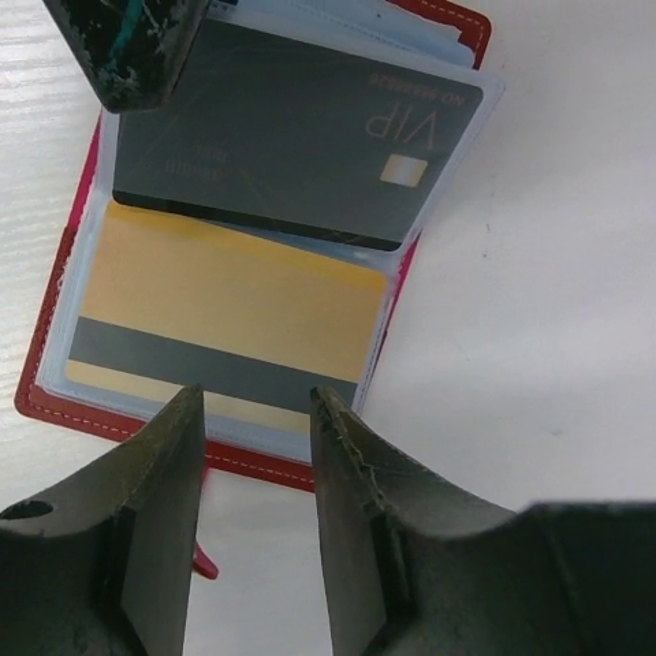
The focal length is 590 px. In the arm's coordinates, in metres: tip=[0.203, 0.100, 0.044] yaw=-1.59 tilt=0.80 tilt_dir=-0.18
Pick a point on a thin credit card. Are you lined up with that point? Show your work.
Thin credit card: at (299, 142)
Going straight down, the gripper lands at: (241, 378)
Gap right in the image ≈ 0.013 m
Gap up in the image ≈ 0.064 m
Image right, in the arm's axes = (cos(yaw), sin(yaw)) = (cos(-1.59), sin(-1.59)) = (-0.019, -1.000)
Image up, in the arm's axes = (-sin(yaw), cos(yaw)) = (1.000, -0.019)
Move = gap right × image right + gap up × image up = 0.013 × (-0.019, -1.000) + 0.064 × (1.000, -0.019) = (0.064, -0.014) m
Target = tip + move = (0.203, 0.100) + (0.064, -0.014) = (0.267, 0.086) m
Distance to move = √(0.064² + (-0.014)²) = 0.066 m
Lined up (within 0.02 m)? 0.066 ≥ 0.02, so no
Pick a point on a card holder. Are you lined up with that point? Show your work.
Card holder: at (242, 308)
Going straight down, the gripper lands at: (241, 378)
Gap right in the image ≈ 0.001 m
Gap up in the image ≈ 0.021 m
Image right, in the arm's axes = (cos(yaw), sin(yaw)) = (cos(-1.59), sin(-1.59)) = (-0.019, -1.000)
Image up, in the arm's axes = (-sin(yaw), cos(yaw)) = (1.000, -0.019)
Move = gap right × image right + gap up × image up = 0.001 × (-0.019, -1.000) + 0.021 × (1.000, -0.019) = (0.021, -0.001) m
Target = tip + move = (0.203, 0.100) + (0.021, -0.001) = (0.224, 0.099) m
Distance to move = √(0.021² + (-0.001)²) = 0.021 m
Lined up (within 0.02 m)? 0.021 ≥ 0.02, so no
